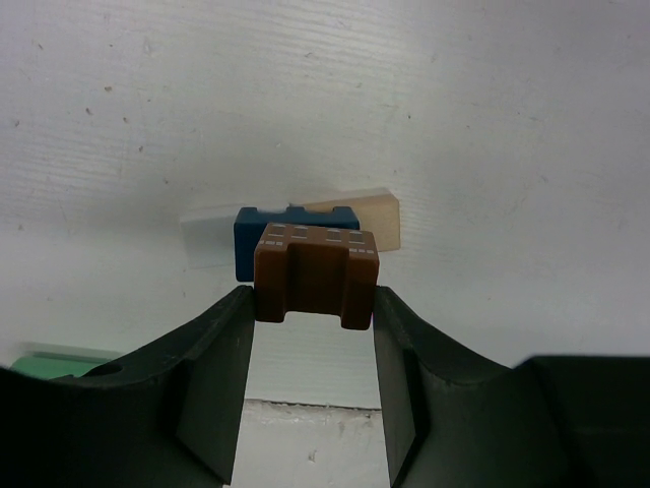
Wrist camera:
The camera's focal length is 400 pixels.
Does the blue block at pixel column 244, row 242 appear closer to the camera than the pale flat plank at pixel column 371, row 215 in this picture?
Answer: yes
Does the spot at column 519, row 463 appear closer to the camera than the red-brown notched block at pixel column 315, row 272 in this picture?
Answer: yes
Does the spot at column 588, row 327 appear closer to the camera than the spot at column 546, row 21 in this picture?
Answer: no
